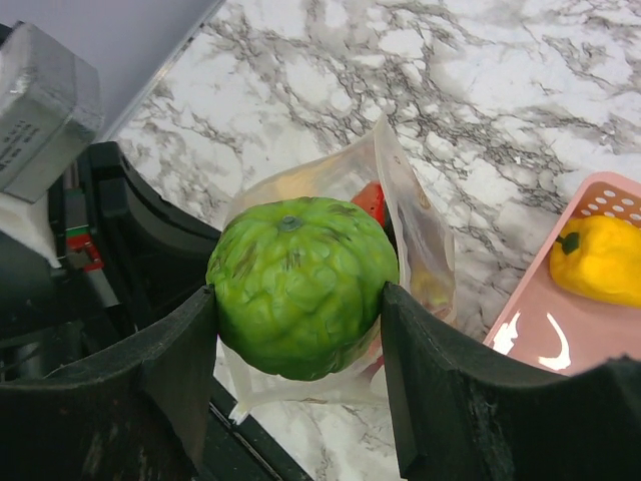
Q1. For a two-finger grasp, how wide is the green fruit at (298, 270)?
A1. 6.4 cm or so.

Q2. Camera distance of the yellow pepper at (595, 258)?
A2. The depth is 31.9 cm.

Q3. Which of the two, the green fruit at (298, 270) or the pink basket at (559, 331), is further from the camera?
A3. The pink basket is farther.

